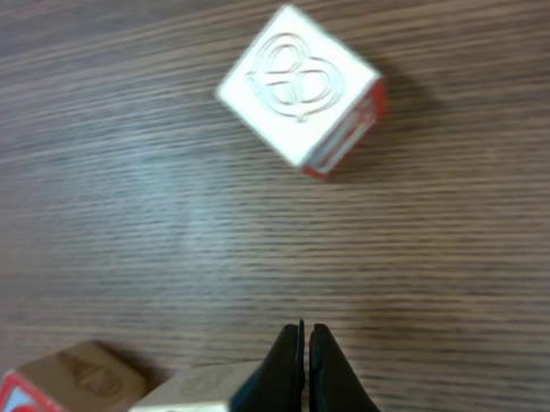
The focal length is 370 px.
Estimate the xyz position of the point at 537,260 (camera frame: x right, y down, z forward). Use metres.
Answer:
(0.074, 0.015, 0.098)

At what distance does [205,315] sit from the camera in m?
0.131

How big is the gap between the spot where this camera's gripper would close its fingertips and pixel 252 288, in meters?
0.035

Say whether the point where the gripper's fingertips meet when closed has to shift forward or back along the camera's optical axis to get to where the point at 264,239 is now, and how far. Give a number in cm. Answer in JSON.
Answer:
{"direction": "forward", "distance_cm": 3.0}

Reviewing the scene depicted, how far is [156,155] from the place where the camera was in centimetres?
13.9

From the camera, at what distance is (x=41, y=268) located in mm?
155

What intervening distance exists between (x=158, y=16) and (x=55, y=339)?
130mm

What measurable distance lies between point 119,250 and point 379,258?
95 mm

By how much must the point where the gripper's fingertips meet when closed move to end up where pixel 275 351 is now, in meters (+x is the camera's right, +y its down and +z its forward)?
(-0.008, -0.005, -0.018)

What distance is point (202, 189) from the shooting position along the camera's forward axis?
133 mm

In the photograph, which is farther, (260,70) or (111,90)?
(111,90)

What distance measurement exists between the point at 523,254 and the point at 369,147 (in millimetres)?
54

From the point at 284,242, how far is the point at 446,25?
8.4 centimetres

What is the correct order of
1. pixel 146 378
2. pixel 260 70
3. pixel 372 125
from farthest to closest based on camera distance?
pixel 146 378 → pixel 372 125 → pixel 260 70

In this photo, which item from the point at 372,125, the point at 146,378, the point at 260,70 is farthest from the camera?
the point at 146,378

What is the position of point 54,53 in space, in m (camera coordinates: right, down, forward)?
(-0.089, -0.062, 0.157)

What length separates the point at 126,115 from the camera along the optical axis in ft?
0.474

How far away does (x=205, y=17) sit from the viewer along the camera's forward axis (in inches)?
5.31

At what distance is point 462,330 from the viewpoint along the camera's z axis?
4.08 inches

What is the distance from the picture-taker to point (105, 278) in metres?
0.145

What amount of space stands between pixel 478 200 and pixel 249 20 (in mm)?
96

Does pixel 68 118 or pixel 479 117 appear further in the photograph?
pixel 68 118

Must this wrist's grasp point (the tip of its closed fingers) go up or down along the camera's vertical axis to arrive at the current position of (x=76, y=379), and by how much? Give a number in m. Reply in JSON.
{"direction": "down", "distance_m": 0.021}

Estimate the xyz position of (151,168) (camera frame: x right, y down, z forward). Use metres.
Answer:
(-0.045, -0.014, 0.140)

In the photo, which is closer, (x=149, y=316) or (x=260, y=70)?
(x=260, y=70)

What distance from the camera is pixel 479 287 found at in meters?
0.102

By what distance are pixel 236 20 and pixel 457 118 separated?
0.082m
